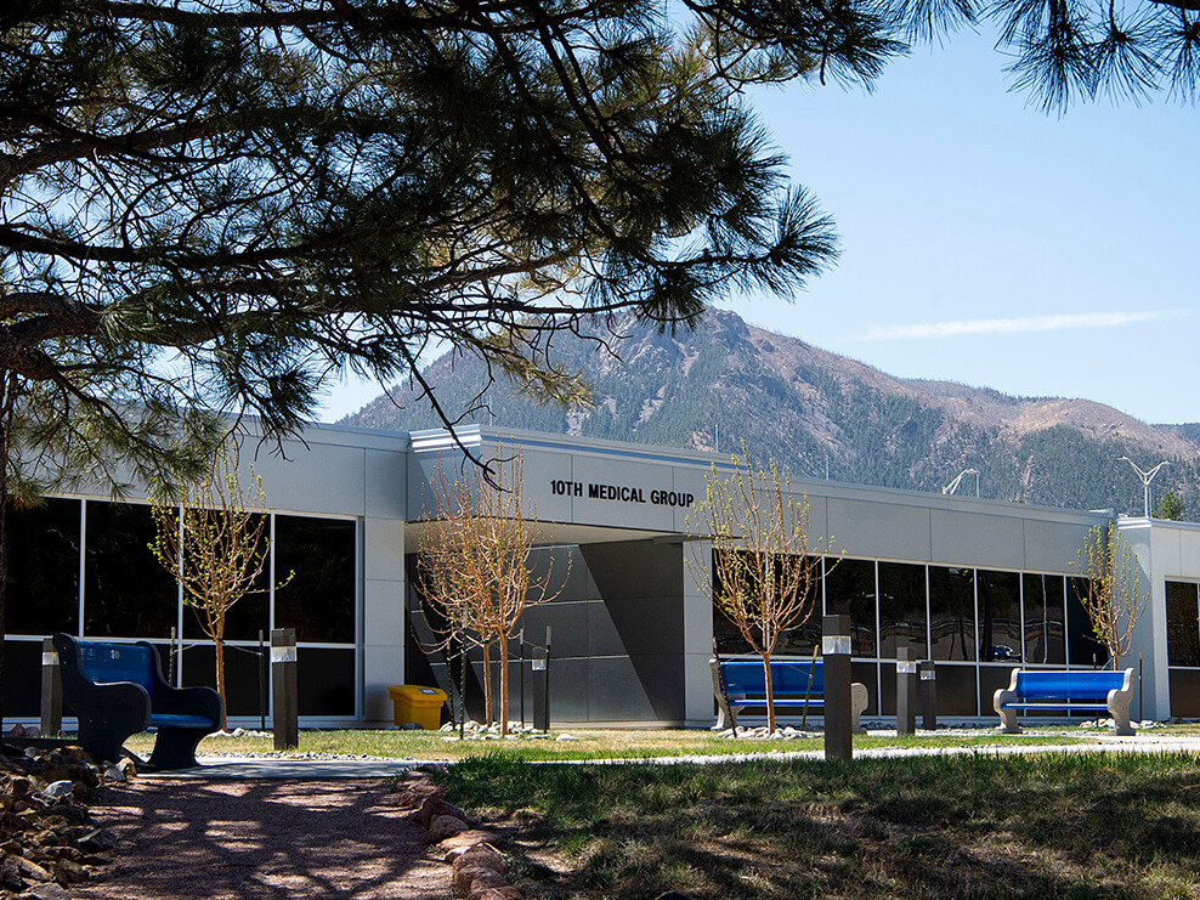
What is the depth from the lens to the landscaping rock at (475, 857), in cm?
653.1
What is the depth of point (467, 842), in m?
7.051
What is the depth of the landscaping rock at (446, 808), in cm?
793.0
